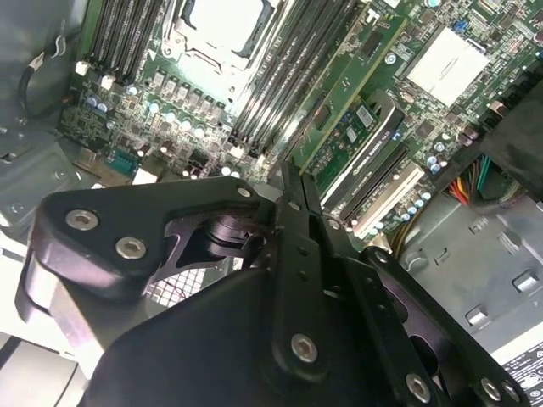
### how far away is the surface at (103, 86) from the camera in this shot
roughly 25.7 centimetres

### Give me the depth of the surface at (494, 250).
roughly 23.6 centimetres

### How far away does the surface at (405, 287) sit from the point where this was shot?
roughly 11.2 centimetres

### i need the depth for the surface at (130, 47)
roughly 25.7 centimetres

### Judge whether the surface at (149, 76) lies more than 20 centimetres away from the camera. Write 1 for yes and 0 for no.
1

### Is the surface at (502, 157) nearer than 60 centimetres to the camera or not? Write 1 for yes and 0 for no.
1

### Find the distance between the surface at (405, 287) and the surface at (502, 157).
roughly 18.0 centimetres

